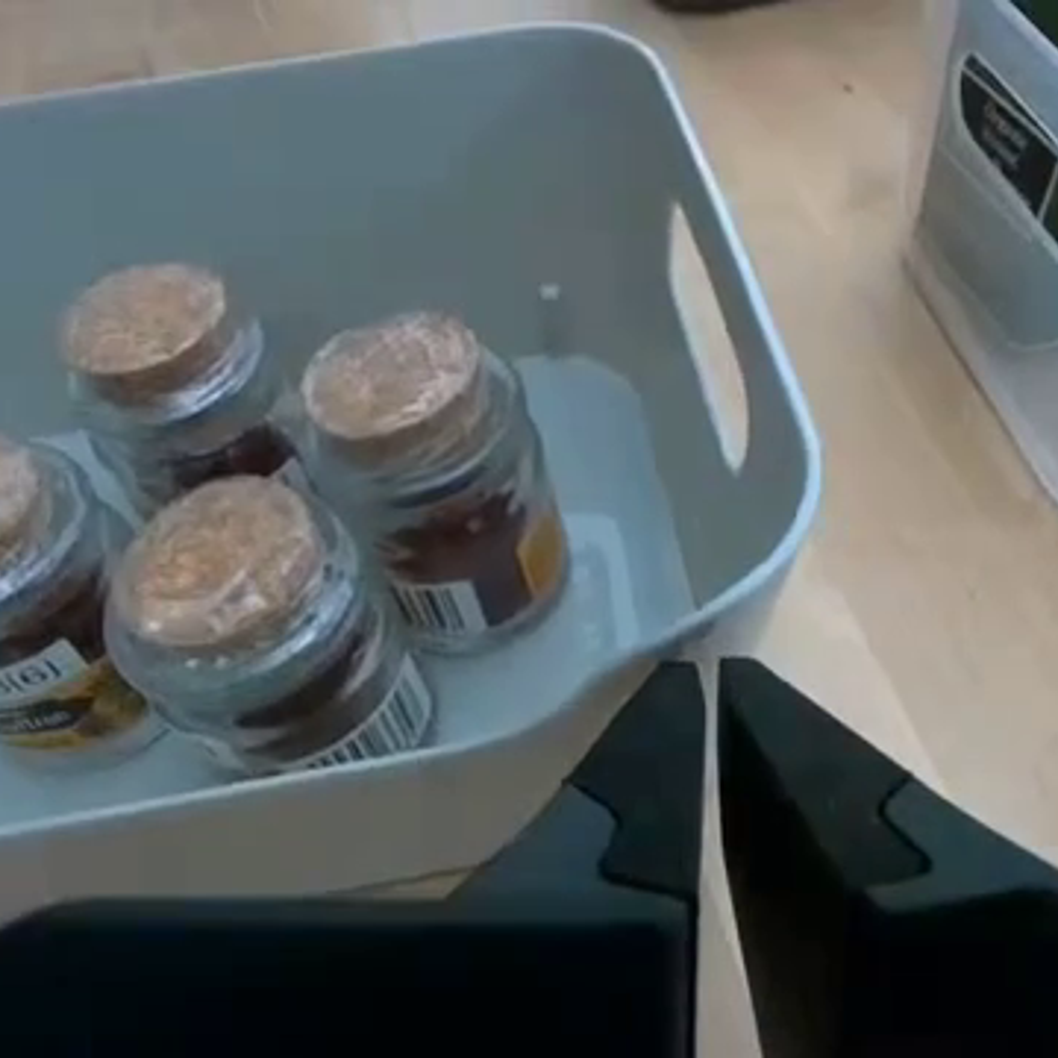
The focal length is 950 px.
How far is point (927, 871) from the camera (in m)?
0.060
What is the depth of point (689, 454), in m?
0.198
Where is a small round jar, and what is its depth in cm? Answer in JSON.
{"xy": [251, 630], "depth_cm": 13.0}
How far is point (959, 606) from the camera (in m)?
0.195
